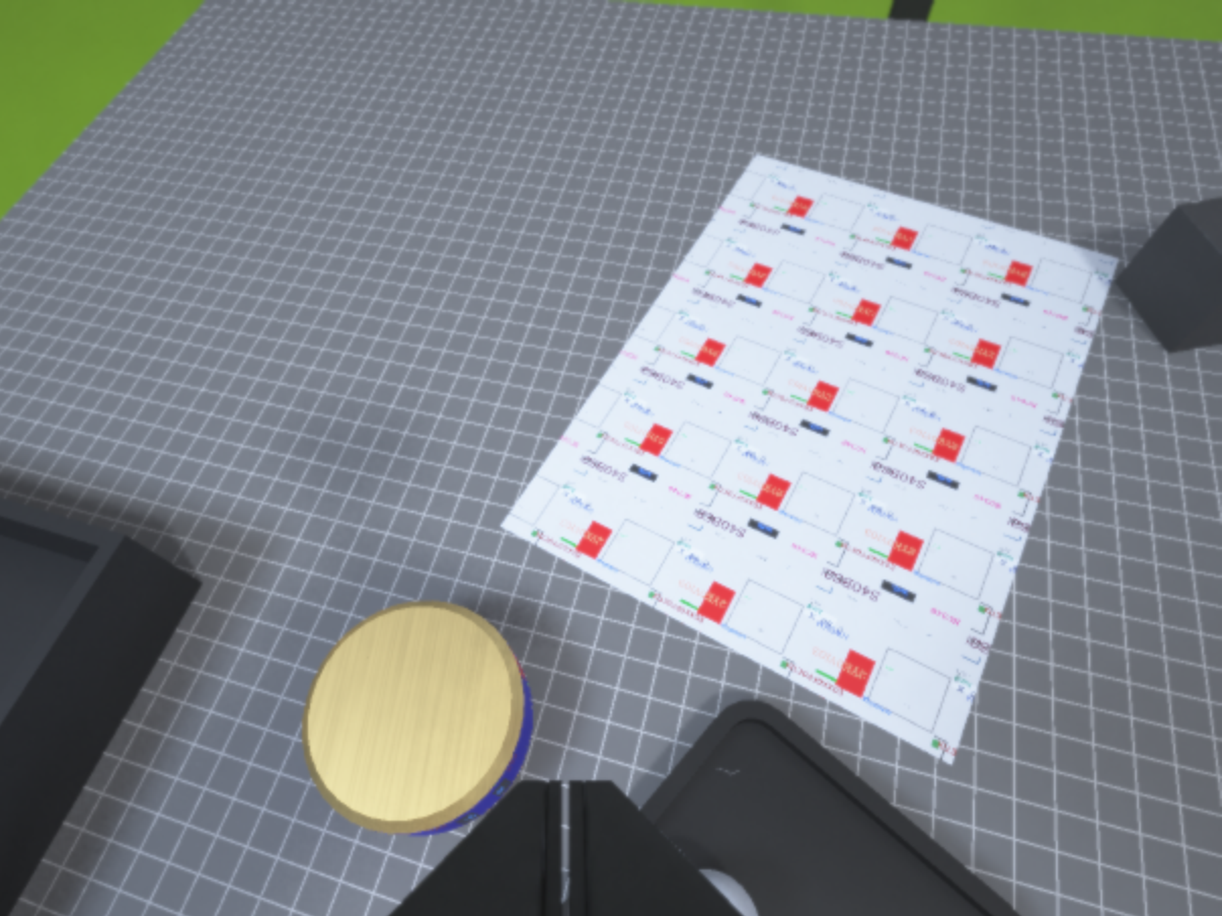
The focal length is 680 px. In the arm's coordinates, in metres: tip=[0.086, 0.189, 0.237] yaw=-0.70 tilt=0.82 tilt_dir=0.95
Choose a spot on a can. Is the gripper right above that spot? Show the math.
Can: pixel (418, 720)
Where the gripper would land if lowered straight down: (610, 830)
Error right in the picture: about -0.069 m
Error up in the picture: about 0.036 m
Picture right, in the arm's axes = (cos(yaw), sin(yaw)) = (cos(-0.70), sin(-0.70)) = (0.765, -0.644)
Picture up, in the arm's axes = (-sin(yaw), cos(yaw)) = (0.644, 0.765)
Move = error right * picture right + error up * picture up = -0.069 * (0.765, -0.644) + 0.036 * (0.644, 0.765) = (-0.030, 0.072) m
New position = tip + move = (0.086, 0.189) + (-0.030, 0.072) = (0.056, 0.261) m
Length of the move = sqrt((-0.030)^2 + 0.072^2) = 0.078 m
Lined up (within 0.02 m)? 0.078 >= 0.02, so no
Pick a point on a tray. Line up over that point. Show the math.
Tray: pixel (827, 858)
Where the gripper would land if lowered straight down: (610, 830)
Error right in the picture: about 0.079 m
Error up in the picture: about -0.010 m
Picture right, in the arm's axes = (cos(yaw), sin(yaw)) = (cos(-0.70), sin(-0.70)) = (0.765, -0.644)
Picture up, in the arm's axes = (-sin(yaw), cos(yaw)) = (0.644, 0.765)
Move = error right * picture right + error up * picture up = 0.079 * (0.765, -0.644) + (-0.010) * (0.644, 0.765) = (0.054, -0.059) m
New position = tip + move = (0.086, 0.189) + (0.054, -0.059) = (0.140, 0.130) m
Length of the move = sqrt(0.054^2 + (-0.059)^2) = 0.080 m
Lined up before the move (within 0.02 m)? 0.080 >= 0.02, so no
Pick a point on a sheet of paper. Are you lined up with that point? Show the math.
Sheet of paper: pixel (831, 440)
Where the gripper would land if lowered straight down: (610, 830)
Error right in the picture: about 0.113 m
Error up in the picture: about 0.168 m
Picture right, in the arm's axes = (cos(yaw), sin(yaw)) = (cos(-0.70), sin(-0.70)) = (0.765, -0.644)
Picture up, in the arm's axes = (-sin(yaw), cos(yaw)) = (0.644, 0.765)
Move = error right * picture right + error up * picture up = 0.113 * (0.765, -0.644) + 0.168 * (0.644, 0.765) = (0.195, 0.056) m
New position = tip + move = (0.086, 0.189) + (0.195, 0.056) = (0.281, 0.245) m
Length of the move = sqrt(0.195^2 + 0.056^2) = 0.203 m
Lined up (within 0.02 m)? 0.203 >= 0.02, so no
